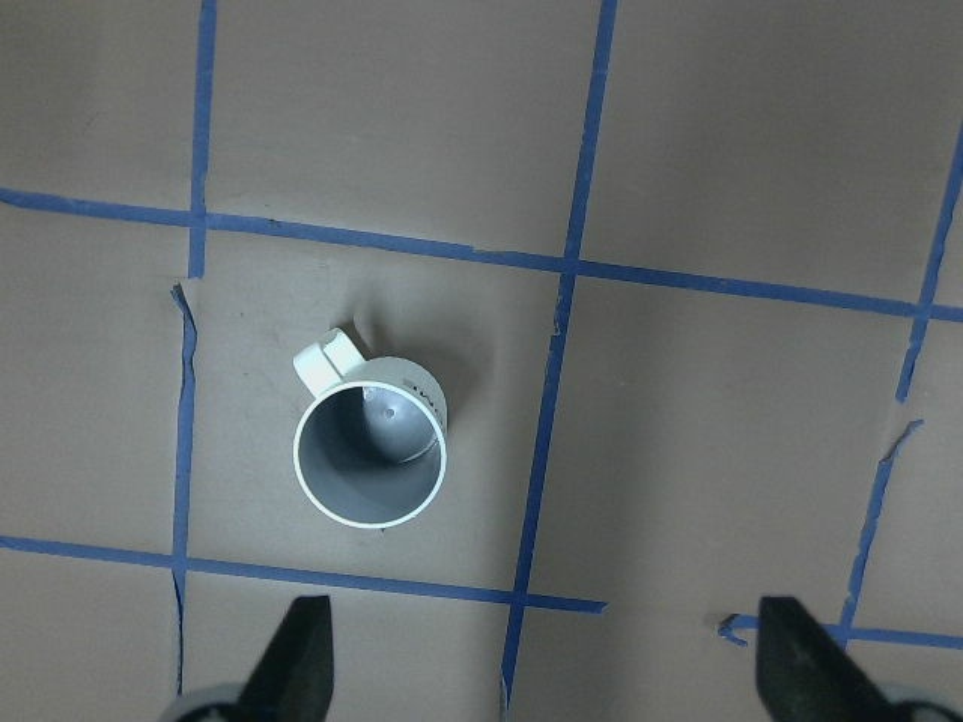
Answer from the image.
<question>Operator here: in the gripper camera, should I jog up or down to aim at the handle at pixel (327, 358)?</question>
<answer>Up</answer>
<question>The cup at pixel (372, 459) within 10 centimeters of the fingers' ends? Answer yes or no.</question>
<answer>No</answer>
<question>Find the left/right offset of the handle at pixel (327, 358) relative to the tips of the gripper. Measure in cm.</question>
<answer>Left by 11.2 centimeters</answer>
<question>Advance the TCP 10 centimeters along its approach direction: would it remain short of the handle at pixel (327, 358)? Answer yes or no.</question>
<answer>Yes</answer>
